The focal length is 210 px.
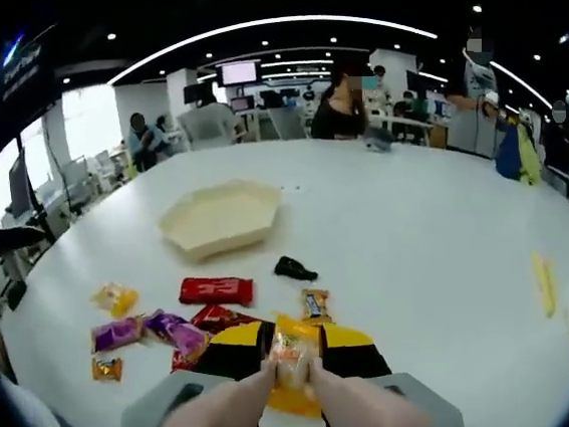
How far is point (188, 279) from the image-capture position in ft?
0.72

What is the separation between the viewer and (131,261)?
0.890 feet

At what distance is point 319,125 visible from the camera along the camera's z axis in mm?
969

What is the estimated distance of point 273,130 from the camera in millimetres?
1701

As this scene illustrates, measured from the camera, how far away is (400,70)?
368.8cm

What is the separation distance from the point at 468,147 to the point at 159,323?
4.688 feet

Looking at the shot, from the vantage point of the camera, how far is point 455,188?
41.2 centimetres

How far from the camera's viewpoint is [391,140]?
2.291ft

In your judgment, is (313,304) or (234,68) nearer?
(313,304)

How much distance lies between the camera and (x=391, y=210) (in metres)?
0.34

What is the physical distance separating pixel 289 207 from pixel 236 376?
1.069 ft

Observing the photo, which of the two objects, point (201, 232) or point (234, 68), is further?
point (234, 68)

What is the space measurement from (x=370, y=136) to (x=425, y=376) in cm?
76.6

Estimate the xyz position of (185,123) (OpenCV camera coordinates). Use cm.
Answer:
(-90.6, -83.1, 166.2)

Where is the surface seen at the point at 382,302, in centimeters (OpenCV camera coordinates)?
(9.9, 9.0, 18.5)

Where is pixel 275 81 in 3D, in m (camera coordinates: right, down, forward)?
(-0.301, -3.916, 5.444)

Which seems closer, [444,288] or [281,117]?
[444,288]

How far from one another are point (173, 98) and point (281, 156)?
5.89 m

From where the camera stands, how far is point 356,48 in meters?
4.07

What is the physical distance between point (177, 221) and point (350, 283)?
0.30 metres

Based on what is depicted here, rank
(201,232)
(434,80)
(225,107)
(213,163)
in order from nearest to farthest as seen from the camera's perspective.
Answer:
(201,232) → (213,163) → (225,107) → (434,80)

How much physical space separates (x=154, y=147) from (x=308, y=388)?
9.179 ft

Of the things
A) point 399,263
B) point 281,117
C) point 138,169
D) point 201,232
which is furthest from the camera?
point 138,169
